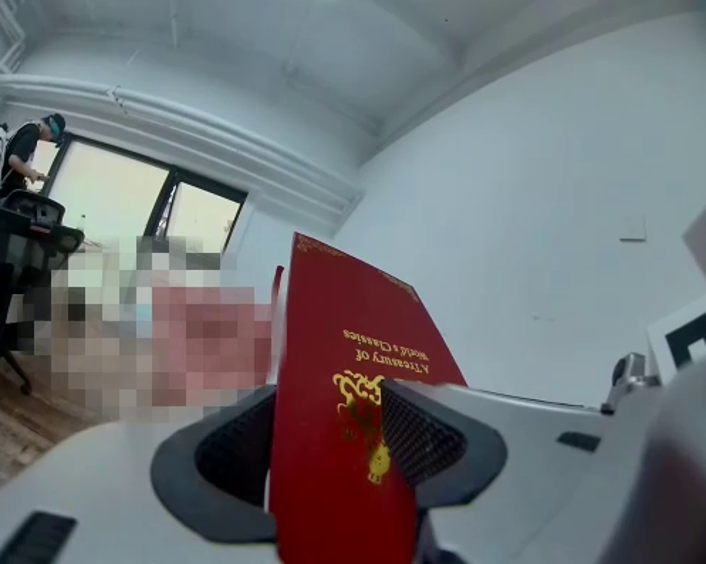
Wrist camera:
Tell which is farther away: pixel (335, 164) or the book @ (345, 405). Pixel (335, 164) is further.
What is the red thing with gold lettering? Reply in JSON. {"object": "book"}
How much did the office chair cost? Can't tell from the photo.
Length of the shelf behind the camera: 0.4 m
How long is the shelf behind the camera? The shelf behind the camera is 0.4 m long.
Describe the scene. A gripper with dark, textured fingers holds a red book with gold lettering above a white surface, in a room with white walls and pipes near the ceiling. At the left, a person in dark clothes stands by large windows near a black chair. Part of the view at the lower left is pixelated.
